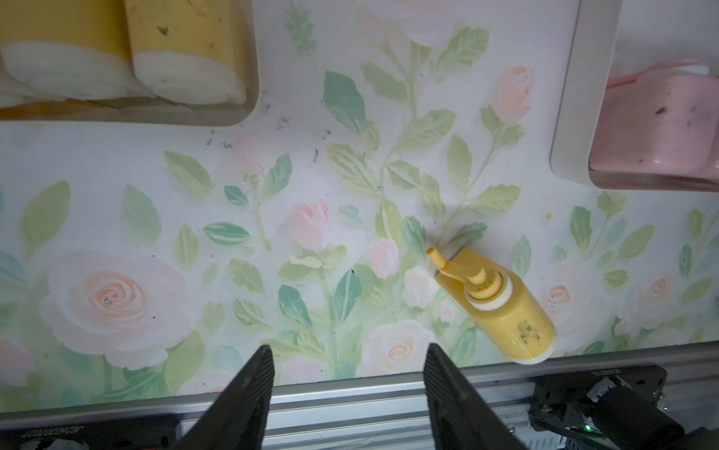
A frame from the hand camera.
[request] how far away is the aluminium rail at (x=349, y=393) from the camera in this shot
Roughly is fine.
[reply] It's about 278 millimetres away.
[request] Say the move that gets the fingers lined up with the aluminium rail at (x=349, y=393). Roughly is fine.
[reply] That's 2 millimetres left and 198 millimetres down.
